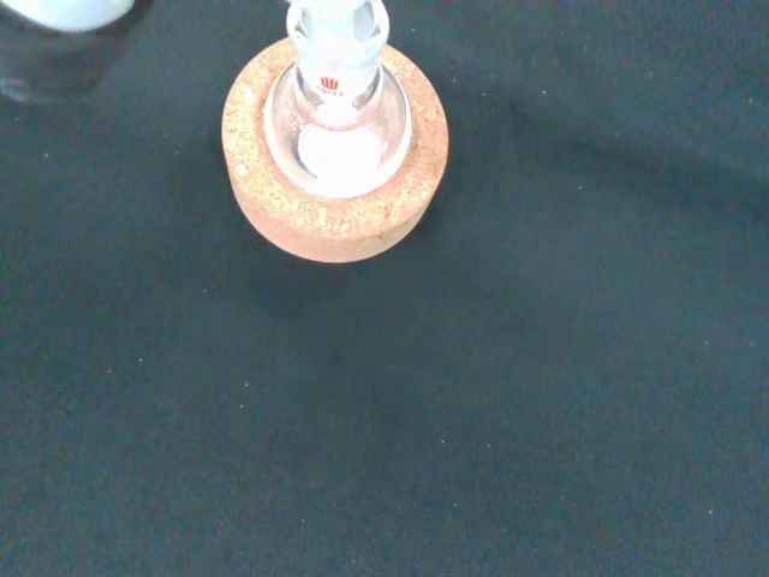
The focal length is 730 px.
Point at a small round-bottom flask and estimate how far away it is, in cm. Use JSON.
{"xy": [338, 114], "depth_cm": 22.3}
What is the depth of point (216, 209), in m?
0.272
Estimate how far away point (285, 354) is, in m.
0.263
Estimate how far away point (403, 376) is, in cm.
26.7
